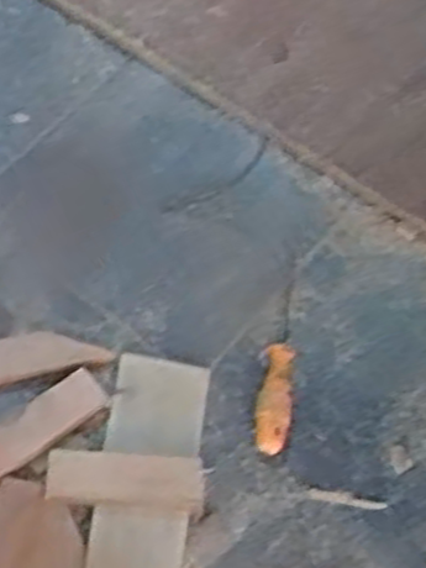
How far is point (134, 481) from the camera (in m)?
0.751
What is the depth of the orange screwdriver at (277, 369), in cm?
83.7
